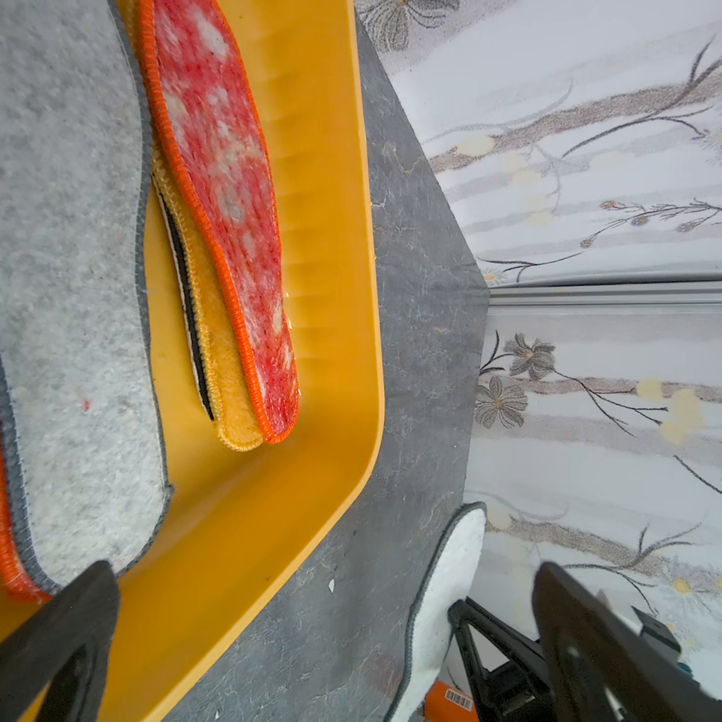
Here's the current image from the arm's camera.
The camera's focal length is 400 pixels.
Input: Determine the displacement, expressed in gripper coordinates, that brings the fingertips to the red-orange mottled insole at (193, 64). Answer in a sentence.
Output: Using the gripper's own axes, the move from the fingertips to the red-orange mottled insole at (193, 64) is 6.6 centimetres to the left, 11.9 centimetres up and 17.1 centimetres forward.
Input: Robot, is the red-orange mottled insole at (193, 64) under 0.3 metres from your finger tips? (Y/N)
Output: Y
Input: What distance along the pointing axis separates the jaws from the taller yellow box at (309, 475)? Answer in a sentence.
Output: The fingertips would draw even with the taller yellow box at (309, 475) after a forward move of 14.9 centimetres.
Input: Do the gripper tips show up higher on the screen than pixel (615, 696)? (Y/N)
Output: Y.
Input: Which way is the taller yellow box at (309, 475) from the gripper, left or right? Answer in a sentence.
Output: For alignment with the taller yellow box at (309, 475), the direction of travel is left.
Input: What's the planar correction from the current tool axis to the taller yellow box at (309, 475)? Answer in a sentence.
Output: The sideways and vertical offset from the gripper's axis to the taller yellow box at (309, 475) is 1.3 centimetres to the left and 10.3 centimetres down.
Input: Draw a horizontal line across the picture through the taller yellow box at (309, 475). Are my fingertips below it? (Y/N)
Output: Y.
